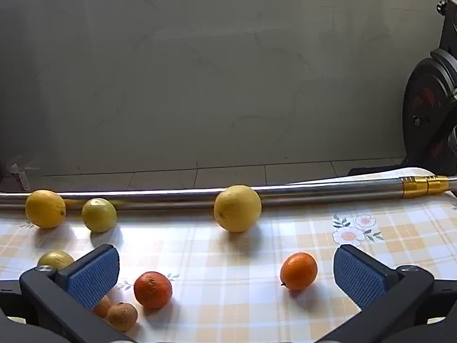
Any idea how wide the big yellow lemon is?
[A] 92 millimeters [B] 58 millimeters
[B]
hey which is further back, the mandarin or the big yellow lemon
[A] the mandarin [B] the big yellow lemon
[B]
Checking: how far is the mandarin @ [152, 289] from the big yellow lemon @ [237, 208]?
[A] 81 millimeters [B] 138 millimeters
[B]
